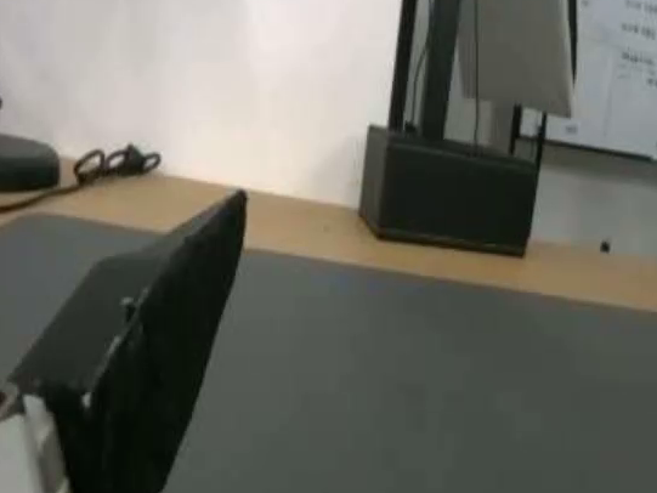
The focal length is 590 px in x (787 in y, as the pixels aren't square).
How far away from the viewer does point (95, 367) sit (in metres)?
0.085

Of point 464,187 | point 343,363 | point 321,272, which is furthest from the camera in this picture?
point 464,187

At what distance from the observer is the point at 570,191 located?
3.121 m

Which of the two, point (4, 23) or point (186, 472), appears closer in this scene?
point (186, 472)

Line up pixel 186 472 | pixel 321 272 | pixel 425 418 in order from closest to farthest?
1. pixel 186 472
2. pixel 425 418
3. pixel 321 272

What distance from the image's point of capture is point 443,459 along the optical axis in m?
0.322

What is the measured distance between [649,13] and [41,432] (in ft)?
10.788

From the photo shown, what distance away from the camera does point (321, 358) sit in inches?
16.05

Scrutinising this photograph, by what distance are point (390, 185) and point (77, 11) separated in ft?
1.518

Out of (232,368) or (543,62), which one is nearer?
(232,368)

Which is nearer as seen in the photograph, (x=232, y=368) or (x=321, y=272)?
(x=232, y=368)

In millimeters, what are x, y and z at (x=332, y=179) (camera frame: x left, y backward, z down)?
(-9, -868, -75)

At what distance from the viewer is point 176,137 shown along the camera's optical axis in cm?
86.2

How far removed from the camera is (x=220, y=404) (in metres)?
0.341

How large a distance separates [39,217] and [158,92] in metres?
0.305

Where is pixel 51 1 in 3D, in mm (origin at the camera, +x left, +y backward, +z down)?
(360, -835, -244)

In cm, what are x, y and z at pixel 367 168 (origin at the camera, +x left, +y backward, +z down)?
(-5.4, -78.1, -7.9)

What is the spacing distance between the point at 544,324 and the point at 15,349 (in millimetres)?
410

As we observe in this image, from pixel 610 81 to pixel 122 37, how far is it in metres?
2.674

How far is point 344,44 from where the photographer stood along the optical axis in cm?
83.3

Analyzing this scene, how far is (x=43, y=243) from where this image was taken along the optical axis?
1.717 ft

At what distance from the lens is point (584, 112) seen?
2.865 m

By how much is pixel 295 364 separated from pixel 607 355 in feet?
0.907
